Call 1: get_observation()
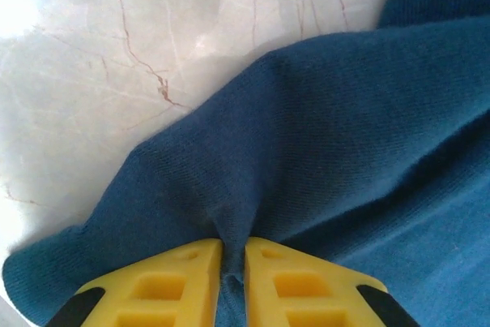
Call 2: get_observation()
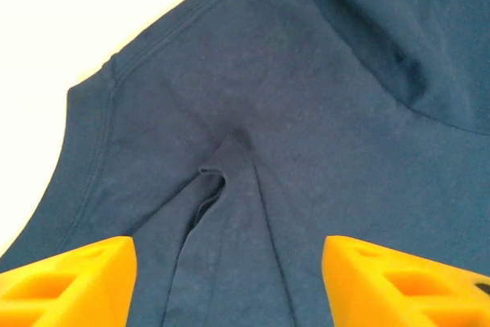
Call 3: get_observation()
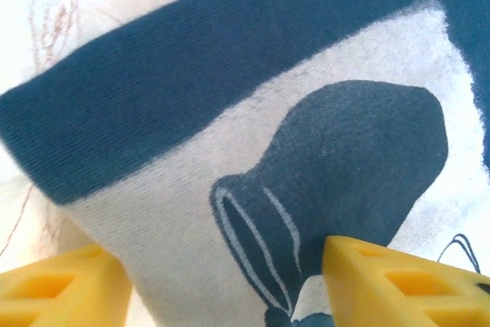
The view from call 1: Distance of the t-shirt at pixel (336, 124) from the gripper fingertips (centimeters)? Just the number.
4.9
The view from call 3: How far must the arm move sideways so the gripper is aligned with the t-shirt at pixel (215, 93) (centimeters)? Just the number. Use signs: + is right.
-0.3
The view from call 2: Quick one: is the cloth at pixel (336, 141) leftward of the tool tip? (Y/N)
N.
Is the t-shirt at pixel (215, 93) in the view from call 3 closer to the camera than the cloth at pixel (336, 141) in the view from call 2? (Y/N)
Y.
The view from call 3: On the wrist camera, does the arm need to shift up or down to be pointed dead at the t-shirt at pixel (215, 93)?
up
